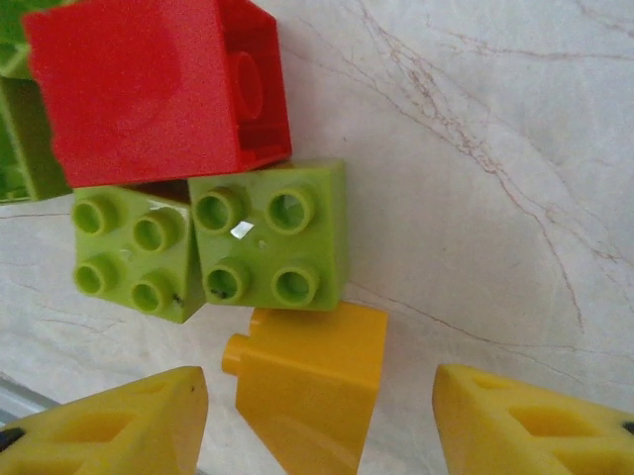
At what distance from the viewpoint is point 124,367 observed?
0.132 m

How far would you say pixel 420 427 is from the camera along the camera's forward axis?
0.111 meters

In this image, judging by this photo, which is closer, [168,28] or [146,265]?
[168,28]

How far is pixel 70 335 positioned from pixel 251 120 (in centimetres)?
10.6

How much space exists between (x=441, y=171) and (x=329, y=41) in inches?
1.53

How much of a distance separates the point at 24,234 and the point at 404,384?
12.7cm

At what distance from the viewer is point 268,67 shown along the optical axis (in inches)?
3.41

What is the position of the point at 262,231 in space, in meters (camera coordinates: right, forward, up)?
(-0.011, 0.083, 0.002)

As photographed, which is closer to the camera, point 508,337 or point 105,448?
point 105,448

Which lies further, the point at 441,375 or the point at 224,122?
the point at 441,375

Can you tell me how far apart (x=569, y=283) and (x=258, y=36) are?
0.294ft

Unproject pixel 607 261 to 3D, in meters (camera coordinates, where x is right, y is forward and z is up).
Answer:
(0.066, 0.086, -0.005)

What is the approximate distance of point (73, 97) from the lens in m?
0.071

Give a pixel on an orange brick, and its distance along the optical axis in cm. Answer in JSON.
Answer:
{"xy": [306, 385], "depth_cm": 8.3}

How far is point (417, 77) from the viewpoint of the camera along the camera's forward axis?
0.278 ft

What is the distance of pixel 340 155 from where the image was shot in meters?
0.094

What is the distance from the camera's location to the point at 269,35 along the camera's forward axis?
86 mm

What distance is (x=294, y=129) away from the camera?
95 mm
